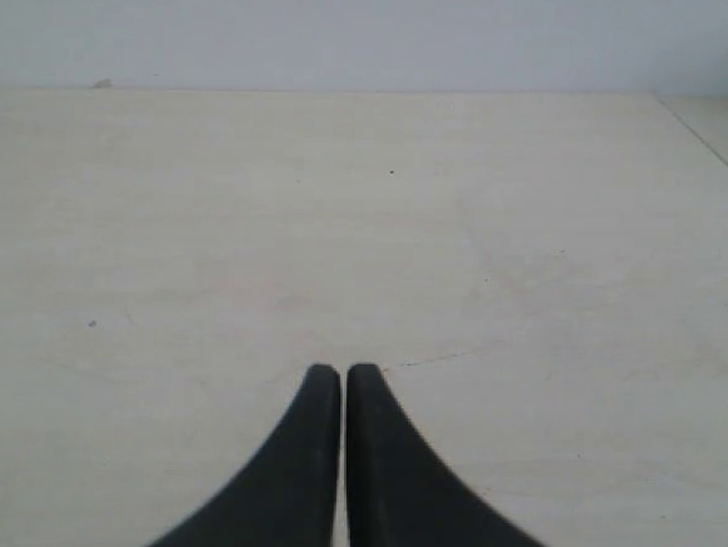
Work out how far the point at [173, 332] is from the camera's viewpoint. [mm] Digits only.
364

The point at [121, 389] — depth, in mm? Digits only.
329

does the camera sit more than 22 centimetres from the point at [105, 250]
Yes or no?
Yes.

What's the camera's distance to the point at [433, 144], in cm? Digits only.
57

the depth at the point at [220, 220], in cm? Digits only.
46

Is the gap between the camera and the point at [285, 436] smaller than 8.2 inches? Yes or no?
Yes.

